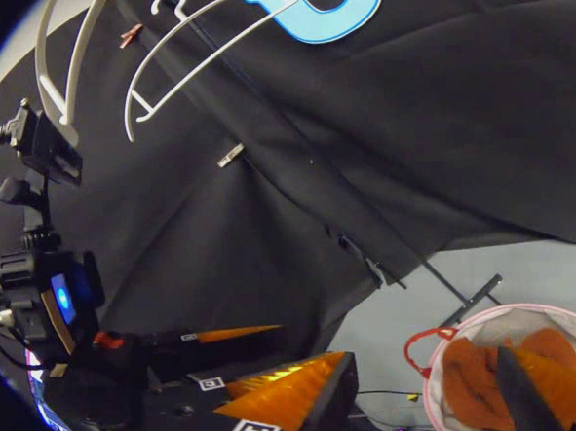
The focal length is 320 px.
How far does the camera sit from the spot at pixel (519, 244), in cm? Close to 105.8 centimeters.
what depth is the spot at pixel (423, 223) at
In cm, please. About 121.8 centimeters.
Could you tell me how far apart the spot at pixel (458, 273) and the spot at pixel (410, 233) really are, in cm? About 32.8 centimeters apart.
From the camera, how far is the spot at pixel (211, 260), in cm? It's 126.1 centimeters away.
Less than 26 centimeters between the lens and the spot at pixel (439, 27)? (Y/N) N
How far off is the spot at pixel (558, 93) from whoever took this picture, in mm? Approximately 392 millimeters.
